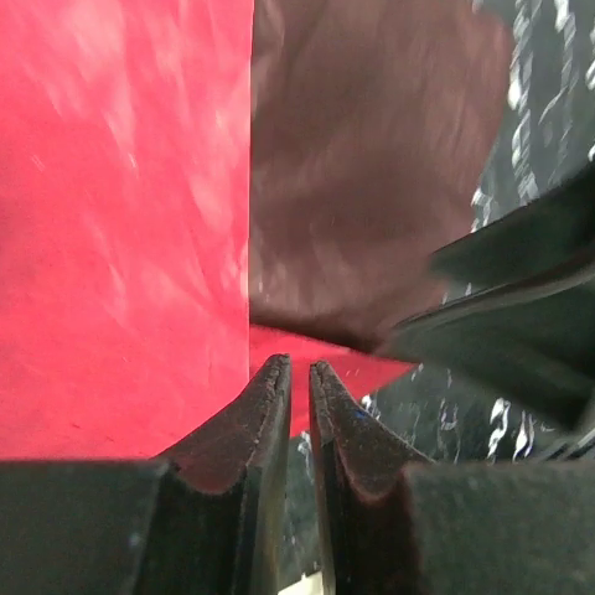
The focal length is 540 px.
What's the camera's distance to the red paper at (20,130)?
=> 21.8 cm
To get my fingers lined up with the red paper at (20,130), which way and how far do I move sideways?
=> Left: 11.5 cm
